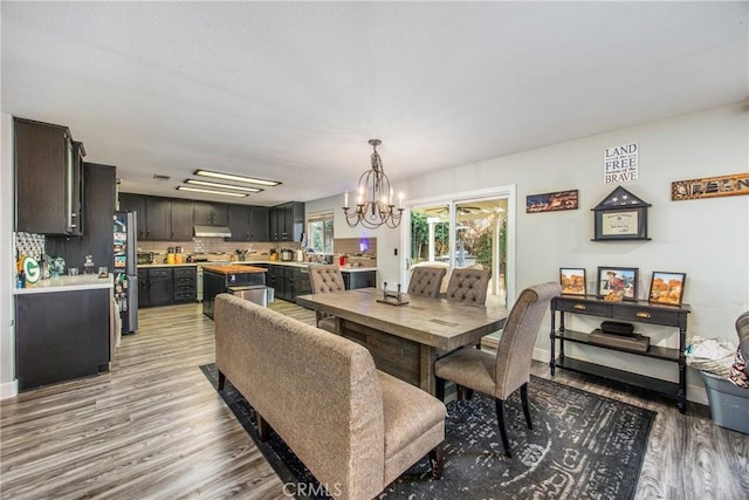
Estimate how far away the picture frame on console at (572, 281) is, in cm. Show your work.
Edges: (572, 268), (572, 295)
Physical size ≈ 28.4 cm
Size in the image = 295 - 268 = 27 px
Focal length ≈ 310 px
Distance from the camera = focal length * physical size / size in the image = 310 * 28.4 / 27 = 326.1 cm
